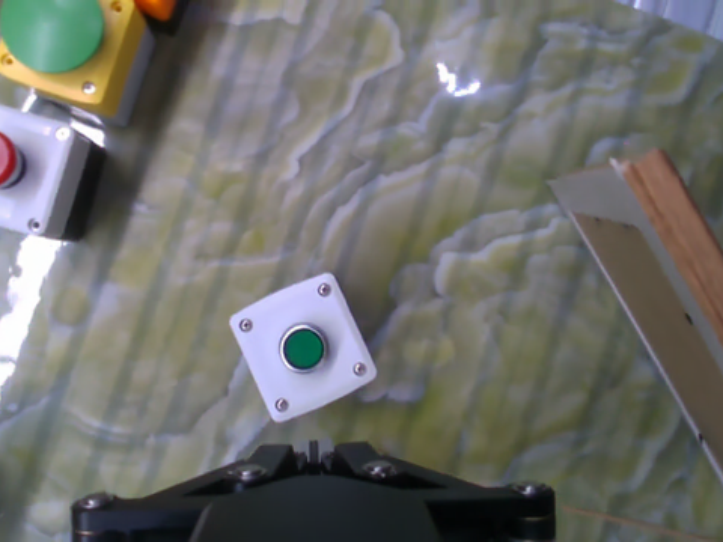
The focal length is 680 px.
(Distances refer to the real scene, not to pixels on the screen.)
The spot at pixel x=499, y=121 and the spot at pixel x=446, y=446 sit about 9 inches from each other.
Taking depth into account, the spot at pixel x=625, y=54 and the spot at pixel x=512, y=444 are 11 inches apart.
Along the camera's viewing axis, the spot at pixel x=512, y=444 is 19 inches out.
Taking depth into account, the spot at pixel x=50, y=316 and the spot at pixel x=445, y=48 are 13 inches apart.
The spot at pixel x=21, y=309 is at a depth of 18 inches.
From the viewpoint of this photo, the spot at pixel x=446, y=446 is 19 inches away.
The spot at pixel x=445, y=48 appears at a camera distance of 19 inches.
